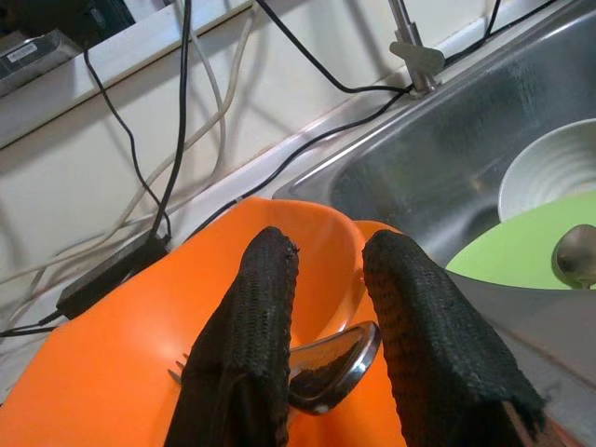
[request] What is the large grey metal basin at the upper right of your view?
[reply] It is a stainless steel sink.
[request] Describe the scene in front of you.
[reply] My dark gripper fingers are in front of bright orange dishware, with shiny metal cutlery visible between them. Behind is a metal sink with a white bowl and a green dish holding a spoon. Black and white cables run along the pale wall.
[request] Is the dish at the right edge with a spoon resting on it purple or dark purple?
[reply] Green
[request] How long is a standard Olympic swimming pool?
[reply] 50 metres
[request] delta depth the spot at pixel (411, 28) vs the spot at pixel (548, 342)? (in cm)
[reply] ~32.8 centimeters
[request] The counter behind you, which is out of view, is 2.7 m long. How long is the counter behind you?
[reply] The counter behind me is 2.7 m long.
